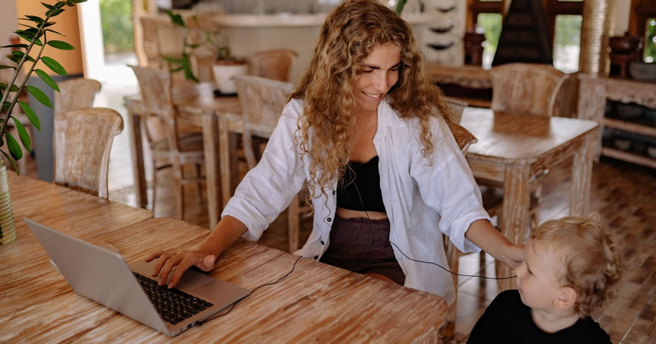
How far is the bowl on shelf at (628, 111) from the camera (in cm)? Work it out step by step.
Opposite edges: (616, 110), (644, 110)
Physical size ≈ 21.5 cm
Size in the image = 644 - 616 = 28 px
Focal length ≈ 610 px
Distance from the camera = focal length · physical size / size in the image = 610 · 21.5 / 28 = 468.4 cm
